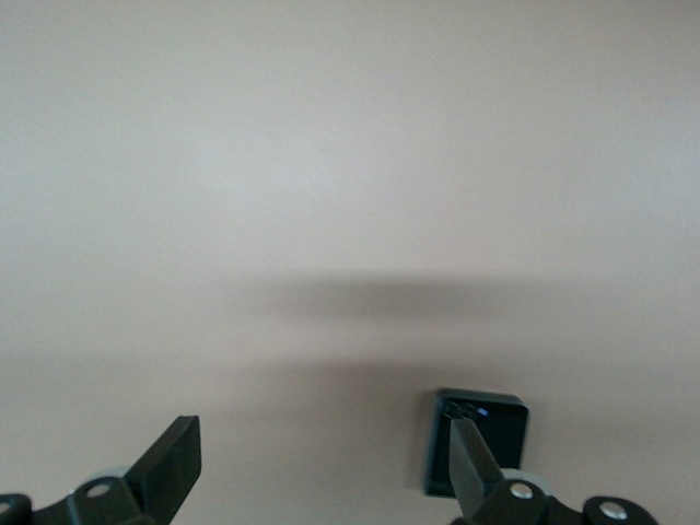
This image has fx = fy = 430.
Q1. How much extra distance from the camera does the small black phone located at x=505, y=438 have compared with the spot at pixel x=177, y=433? Answer in millimeters.
A1. about 165mm

Q2. In three-dimensional space, how far apart are the spot at pixel x=177, y=433 and the spot at pixel x=627, y=463? Answer in millimeters.
A2. about 357mm

Q3. From this vantage point, how far off is the spot at pixel x=109, y=404? Answer in millimeters.
A3. about 330mm

Q4. The spot at pixel x=351, y=95 is how far from the camera? Answer in millimeters.
A4. about 303mm

Q5. What's the depth of the spot at pixel x=277, y=346 in this frame? Answer in millimeters.
A5. about 325mm

Q6. I'd like to know the distance between the spot at pixel x=523, y=226 and the small black phone located at x=505, y=438. Answer in millimeters.
A6. about 153mm

Q7. Tell me how far it is between the spot at pixel x=109, y=404 and the spot at pixel x=351, y=95. Answer in millimeters.
A7. about 300mm

Q8. Can you estimate how far the spot at pixel x=393, y=46 is from the spot at pixel x=277, y=346? Answer in millimeters.
A8. about 235mm

